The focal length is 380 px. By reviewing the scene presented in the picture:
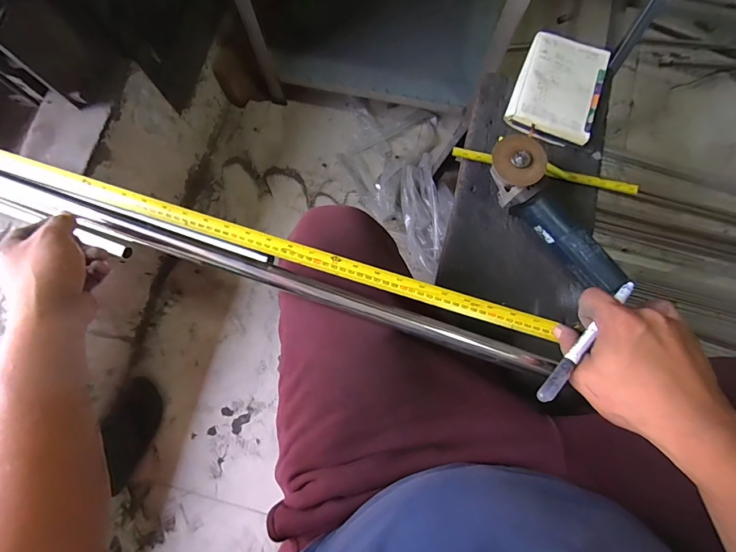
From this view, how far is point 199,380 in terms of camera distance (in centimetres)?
103.3

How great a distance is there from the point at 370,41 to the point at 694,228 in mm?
1063

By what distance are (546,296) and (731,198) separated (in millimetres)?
837

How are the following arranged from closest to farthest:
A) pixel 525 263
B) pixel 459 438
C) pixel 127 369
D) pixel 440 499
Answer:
pixel 440 499 < pixel 459 438 < pixel 525 263 < pixel 127 369

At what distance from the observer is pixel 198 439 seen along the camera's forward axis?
3.293ft

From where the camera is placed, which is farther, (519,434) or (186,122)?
(186,122)

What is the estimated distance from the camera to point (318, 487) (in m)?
0.409

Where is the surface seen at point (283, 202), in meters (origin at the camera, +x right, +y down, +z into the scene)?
(-0.247, -0.217, 1.123)

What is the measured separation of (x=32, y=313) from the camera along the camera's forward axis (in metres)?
0.331

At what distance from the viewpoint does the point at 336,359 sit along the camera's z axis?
43.5 cm

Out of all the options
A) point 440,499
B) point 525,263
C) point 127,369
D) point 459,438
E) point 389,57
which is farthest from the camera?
point 389,57

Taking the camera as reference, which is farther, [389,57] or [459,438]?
[389,57]

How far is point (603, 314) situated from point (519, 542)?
0.198 meters

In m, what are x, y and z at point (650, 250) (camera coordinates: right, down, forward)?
(0.761, -0.070, 1.034)

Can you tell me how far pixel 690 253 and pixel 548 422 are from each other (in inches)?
34.47

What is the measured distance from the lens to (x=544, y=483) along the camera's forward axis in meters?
0.349

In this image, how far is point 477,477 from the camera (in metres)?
0.346

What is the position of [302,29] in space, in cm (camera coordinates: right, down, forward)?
(-19.5, -73.6, 114.2)

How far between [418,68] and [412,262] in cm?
59.2

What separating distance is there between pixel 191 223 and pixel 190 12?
0.901m

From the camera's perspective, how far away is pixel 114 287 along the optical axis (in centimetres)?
96.7

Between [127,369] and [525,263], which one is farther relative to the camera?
[127,369]

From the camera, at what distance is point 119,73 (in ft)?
2.532
